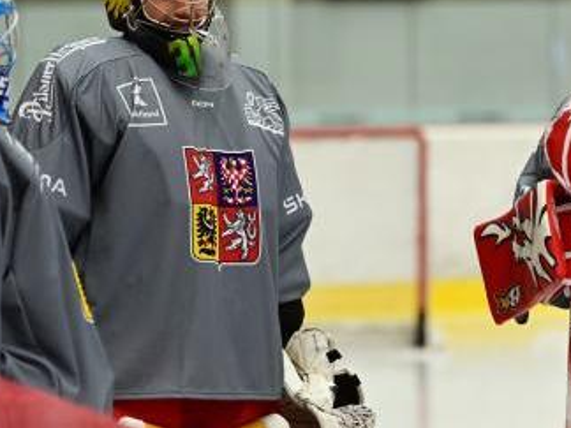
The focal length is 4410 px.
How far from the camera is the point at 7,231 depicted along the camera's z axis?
506cm

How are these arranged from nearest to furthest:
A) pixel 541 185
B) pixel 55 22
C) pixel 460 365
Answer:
1. pixel 541 185
2. pixel 460 365
3. pixel 55 22

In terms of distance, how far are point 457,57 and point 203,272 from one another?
1471 centimetres

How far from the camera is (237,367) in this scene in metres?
7.07

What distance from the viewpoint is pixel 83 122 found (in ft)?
23.1

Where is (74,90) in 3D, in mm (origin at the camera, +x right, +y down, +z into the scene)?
(-337, -198, 7068)

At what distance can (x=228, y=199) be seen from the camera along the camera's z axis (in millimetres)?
7067

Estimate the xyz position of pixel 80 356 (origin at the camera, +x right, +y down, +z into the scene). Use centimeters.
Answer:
(-25, 17, 533)

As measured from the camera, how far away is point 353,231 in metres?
17.3

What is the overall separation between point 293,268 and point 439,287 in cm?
1041

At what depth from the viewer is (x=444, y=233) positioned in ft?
58.5

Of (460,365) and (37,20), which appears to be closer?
(460,365)

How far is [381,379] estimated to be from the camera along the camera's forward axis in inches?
600

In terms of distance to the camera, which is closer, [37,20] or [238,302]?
[238,302]

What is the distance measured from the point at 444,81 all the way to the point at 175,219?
14.6 m

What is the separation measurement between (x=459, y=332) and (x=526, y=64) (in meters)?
4.33

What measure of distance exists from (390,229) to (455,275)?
453mm

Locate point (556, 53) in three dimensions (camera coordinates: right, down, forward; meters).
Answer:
(1.32, -0.78, 21.53)

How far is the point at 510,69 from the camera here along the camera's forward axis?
21613 mm

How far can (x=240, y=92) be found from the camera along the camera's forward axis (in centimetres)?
732

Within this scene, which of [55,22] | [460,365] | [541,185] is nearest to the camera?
[541,185]

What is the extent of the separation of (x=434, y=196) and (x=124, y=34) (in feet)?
34.5

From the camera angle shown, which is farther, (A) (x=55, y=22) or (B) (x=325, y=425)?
(A) (x=55, y=22)
